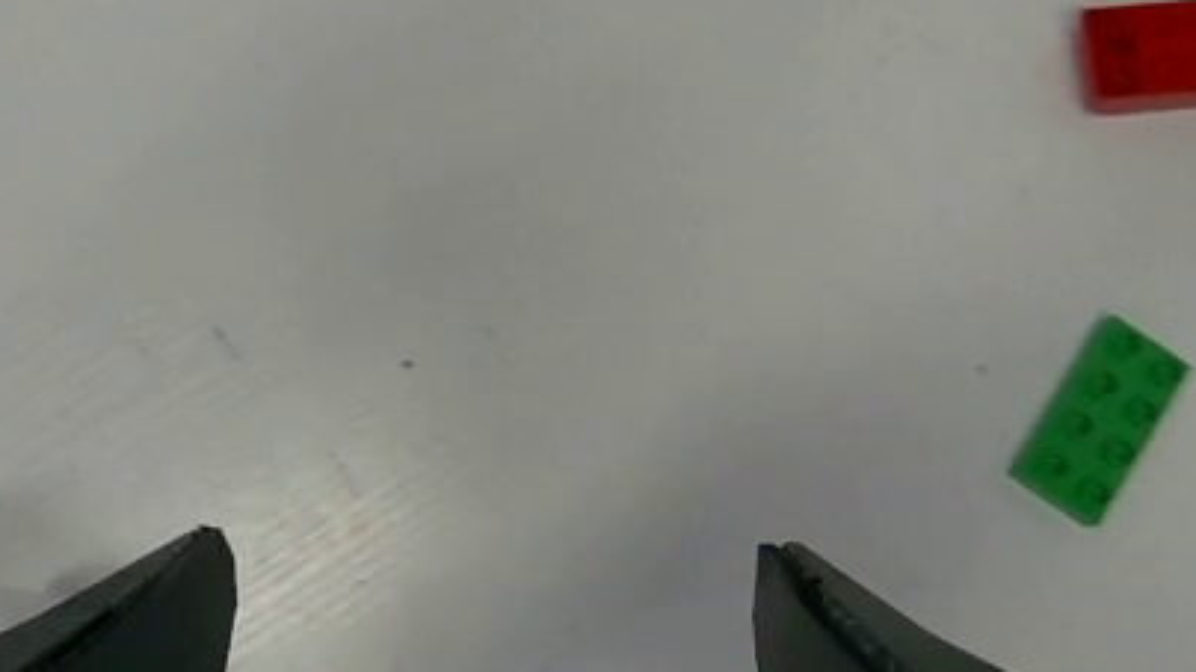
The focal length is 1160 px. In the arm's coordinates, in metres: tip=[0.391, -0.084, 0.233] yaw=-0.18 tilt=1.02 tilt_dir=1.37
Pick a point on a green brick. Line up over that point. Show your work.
Green brick: at (1099, 418)
Where the gripper would land: (495, 573)
Error right in the picture ≈ 0.197 m
Error up in the picture ≈ 0.052 m
Picture right, in the arm's axes = (cos(yaw), sin(yaw)) = (cos(-0.18), sin(-0.18)) = (0.984, -0.179)
Picture up, in the arm's axes = (-sin(yaw), cos(yaw)) = (0.179, 0.984)
Move = error right · picture right + error up · picture up = 0.197 · (0.984, -0.179) + 0.052 · (0.179, 0.984) = (0.203, 0.016) m
Target = tip + move = (0.391, -0.084) + (0.203, 0.016) = (0.594, -0.068) m
Length of the move = √(0.203² + 0.016²) = 0.204 m
Already lined up (within 0.02 m)? 0.204 ≥ 0.02, so no
